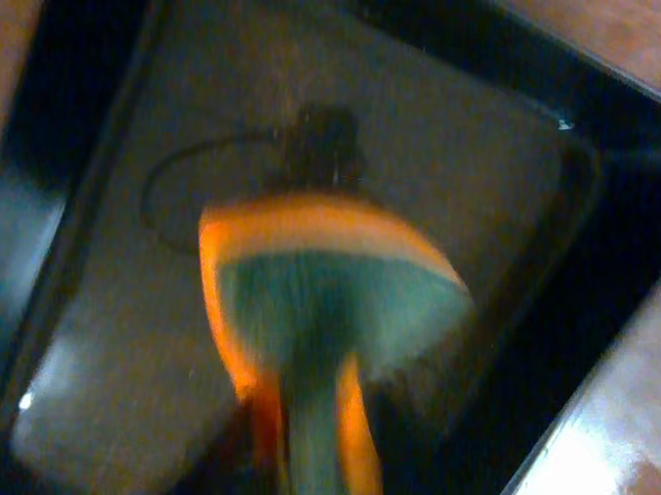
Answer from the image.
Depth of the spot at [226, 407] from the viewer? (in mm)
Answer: 188mm
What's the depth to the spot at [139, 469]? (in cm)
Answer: 19.5cm
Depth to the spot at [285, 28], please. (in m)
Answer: 0.154m
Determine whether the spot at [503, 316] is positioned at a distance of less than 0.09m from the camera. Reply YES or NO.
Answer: NO
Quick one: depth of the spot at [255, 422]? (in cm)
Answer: 7.7cm
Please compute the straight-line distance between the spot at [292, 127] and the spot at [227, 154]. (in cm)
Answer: 2.6cm
